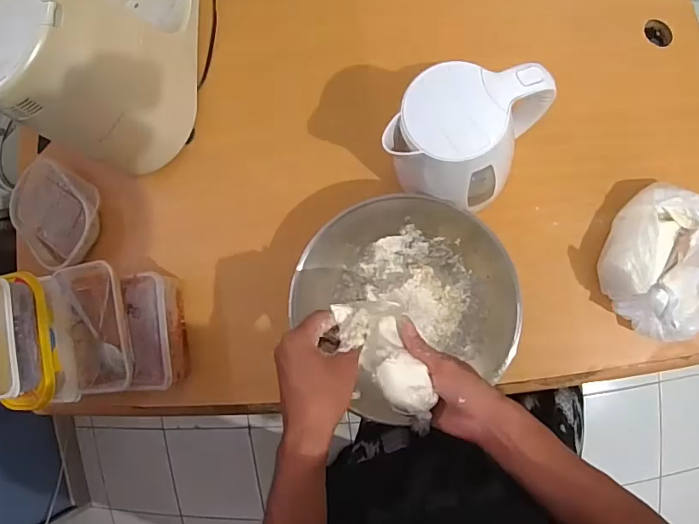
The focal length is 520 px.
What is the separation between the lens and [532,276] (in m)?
0.67

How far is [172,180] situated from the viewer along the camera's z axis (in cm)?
75.4

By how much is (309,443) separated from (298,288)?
236mm

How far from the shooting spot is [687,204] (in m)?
0.56

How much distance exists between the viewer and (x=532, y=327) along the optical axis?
67.3cm

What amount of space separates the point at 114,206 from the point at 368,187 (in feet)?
1.33

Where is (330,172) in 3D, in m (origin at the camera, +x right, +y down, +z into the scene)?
(-0.027, -0.124, 0.723)

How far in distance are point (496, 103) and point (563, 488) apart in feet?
1.19

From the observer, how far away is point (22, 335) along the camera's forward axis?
58.0 cm

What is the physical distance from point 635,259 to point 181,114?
2.118ft

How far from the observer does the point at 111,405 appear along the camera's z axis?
2.383ft

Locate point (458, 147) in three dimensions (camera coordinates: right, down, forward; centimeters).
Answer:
(10.3, -11.0, 48.6)

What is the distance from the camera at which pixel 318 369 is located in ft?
1.46

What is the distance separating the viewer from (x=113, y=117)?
576 mm

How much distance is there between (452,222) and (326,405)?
0.30m

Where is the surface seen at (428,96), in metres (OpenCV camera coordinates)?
(0.075, -0.162, 0.491)

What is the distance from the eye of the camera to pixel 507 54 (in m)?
0.69
